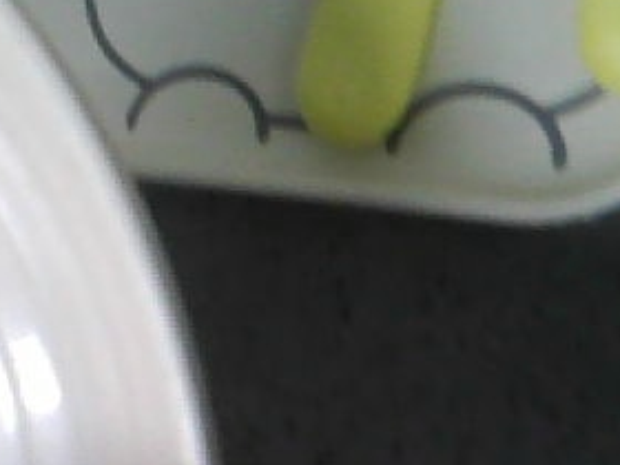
Tell me how far it is between the spot at <572, 280> and the spot at <572, 111>.
A: 0.03 m
B: 0.06 m
Answer: A: 0.03 m
Does the spot at <439, 204> lie beyond 0.08 m of the camera?
A: Yes
B: No
Answer: A: Yes
Depth to the spot at <612, 284>, please.
A: 0.05 m
B: 0.10 m
C: 0.20 m
Answer: C: 0.20 m
What is the distance between the camera and the spot at <572, 111>?
A: 0.73 m
B: 0.20 m
C: 0.38 m
Answer: B: 0.20 m
